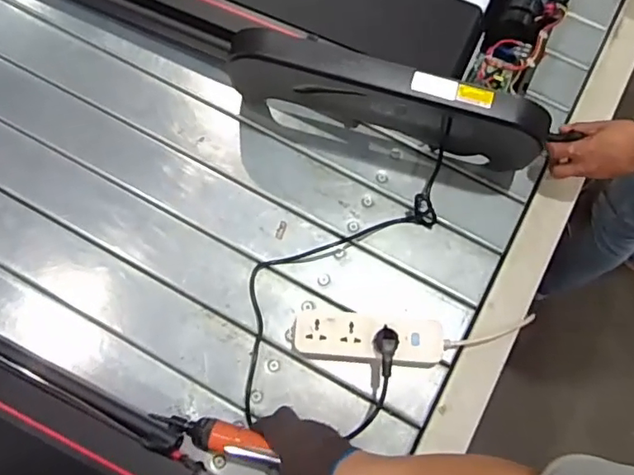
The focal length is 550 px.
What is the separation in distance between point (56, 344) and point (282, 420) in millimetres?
388

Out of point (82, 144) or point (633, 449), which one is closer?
point (82, 144)

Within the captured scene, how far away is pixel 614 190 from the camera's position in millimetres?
1127

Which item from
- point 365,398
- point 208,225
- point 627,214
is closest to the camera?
point 365,398

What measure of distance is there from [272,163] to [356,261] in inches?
8.53

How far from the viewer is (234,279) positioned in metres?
0.86

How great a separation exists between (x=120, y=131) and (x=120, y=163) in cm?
5.6

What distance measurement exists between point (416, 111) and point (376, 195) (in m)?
0.16

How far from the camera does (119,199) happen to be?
2.954 ft

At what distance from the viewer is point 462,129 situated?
2.891ft

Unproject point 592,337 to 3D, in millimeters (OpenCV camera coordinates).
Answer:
(789, 288, 1578)

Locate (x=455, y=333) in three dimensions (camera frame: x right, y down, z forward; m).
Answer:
(0.212, 0.147, 0.842)

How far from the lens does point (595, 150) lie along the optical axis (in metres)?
0.82

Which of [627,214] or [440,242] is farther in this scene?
[627,214]

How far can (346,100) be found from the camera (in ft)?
3.10

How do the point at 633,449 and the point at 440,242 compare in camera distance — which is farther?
the point at 633,449

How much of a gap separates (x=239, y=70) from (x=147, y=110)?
0.19 meters

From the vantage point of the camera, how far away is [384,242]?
2.893 feet

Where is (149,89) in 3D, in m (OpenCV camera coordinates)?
(-0.299, -0.265, 0.985)

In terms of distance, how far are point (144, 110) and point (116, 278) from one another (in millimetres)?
311

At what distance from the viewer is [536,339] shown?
1.55 m

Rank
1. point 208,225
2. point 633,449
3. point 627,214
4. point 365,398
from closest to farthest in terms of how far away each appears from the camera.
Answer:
point 365,398 < point 208,225 < point 627,214 < point 633,449

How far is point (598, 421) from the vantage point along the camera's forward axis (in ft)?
4.98
